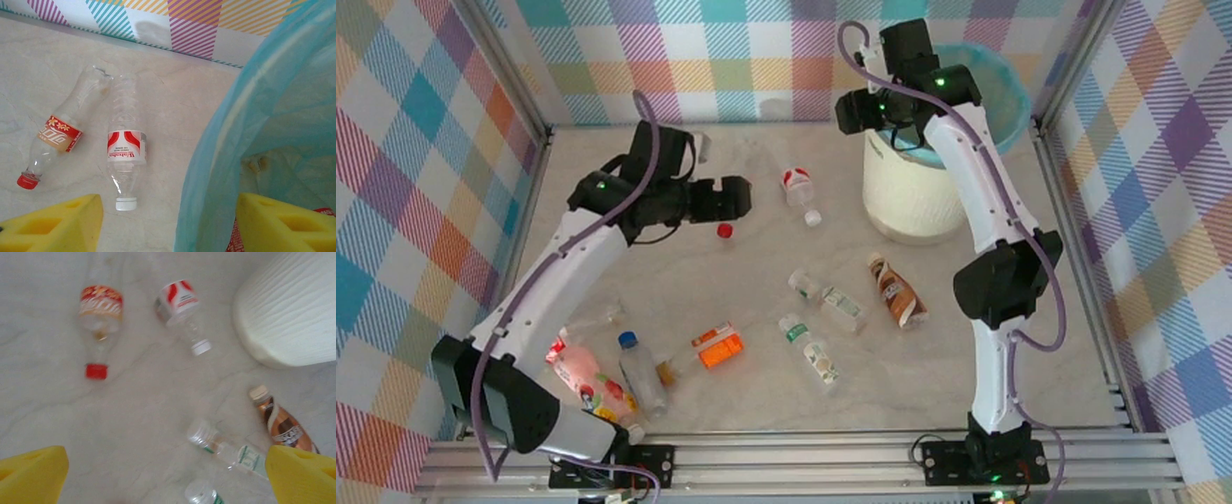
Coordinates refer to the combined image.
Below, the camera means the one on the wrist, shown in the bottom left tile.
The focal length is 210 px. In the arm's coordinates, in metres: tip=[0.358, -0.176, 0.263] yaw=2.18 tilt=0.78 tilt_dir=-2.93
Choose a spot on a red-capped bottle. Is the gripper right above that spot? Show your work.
Red-capped bottle: at (100, 315)
Where the gripper would land: (109, 439)
Offset right in the image ≈ -0.029 m
Offset up in the image ≈ 0.164 m
Image right, in the arm's axes = (cos(yaw), sin(yaw)) = (cos(2.18), sin(2.18)) = (-0.572, 0.820)
Image up, in the arm's axes = (-sin(yaw), cos(yaw)) = (-0.820, -0.572)
Move = offset right * image right + offset up * image up = -0.029 * (-0.572, 0.820) + 0.164 * (-0.820, -0.572) = (-0.118, -0.118) m
Goal = tip + move = (0.358, -0.176) + (-0.118, -0.118) = (0.240, -0.294) m
Length of the move = sqrt((-0.118)^2 + (-0.118)^2) = 0.167 m
Lined up (within 0.02 m)? 0.167 >= 0.02, so no
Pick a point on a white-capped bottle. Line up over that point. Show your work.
White-capped bottle: at (181, 304)
Where the gripper would land: (109, 439)
Offset right in the image ≈ 0.090 m
Offset up in the image ≈ 0.204 m
Image right, in the arm's axes = (cos(yaw), sin(yaw)) = (cos(2.18), sin(2.18)) = (-0.572, 0.820)
Image up, in the arm's axes = (-sin(yaw), cos(yaw)) = (-0.820, -0.572)
Move = offset right * image right + offset up * image up = 0.090 * (-0.572, 0.820) + 0.204 * (-0.820, -0.572) = (-0.219, -0.043) m
Goal = tip + move = (0.358, -0.176) + (-0.219, -0.043) = (0.139, -0.219) m
Length of the move = sqrt((-0.219)^2 + (-0.043)^2) = 0.223 m
Lined up before the move (within 0.02 m)? 0.223 >= 0.02, so no
